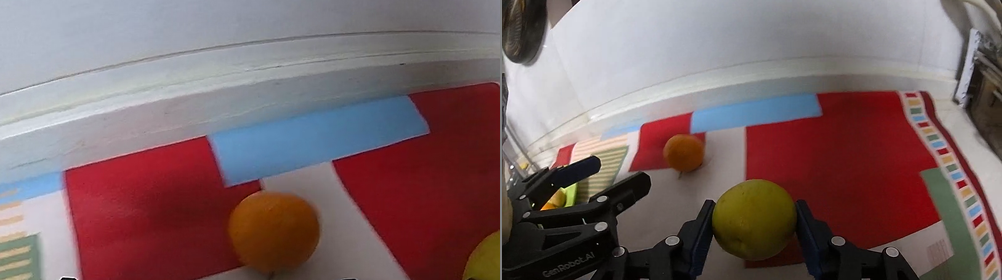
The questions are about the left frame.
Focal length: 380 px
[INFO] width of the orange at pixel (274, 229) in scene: 0.040 m
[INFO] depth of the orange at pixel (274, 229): 0.156 m
